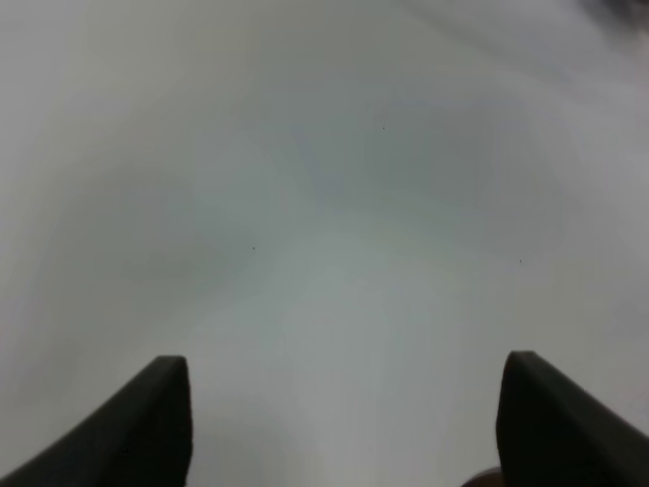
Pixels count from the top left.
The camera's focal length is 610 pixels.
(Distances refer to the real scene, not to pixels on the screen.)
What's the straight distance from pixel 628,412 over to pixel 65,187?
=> About 39.4 centimeters.
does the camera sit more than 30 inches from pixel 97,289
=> No.
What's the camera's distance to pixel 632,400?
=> About 37.3 centimeters.
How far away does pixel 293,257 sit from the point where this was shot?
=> About 42.4 centimeters.
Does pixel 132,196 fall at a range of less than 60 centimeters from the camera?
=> Yes.
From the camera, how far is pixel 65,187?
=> About 43.7 centimeters.
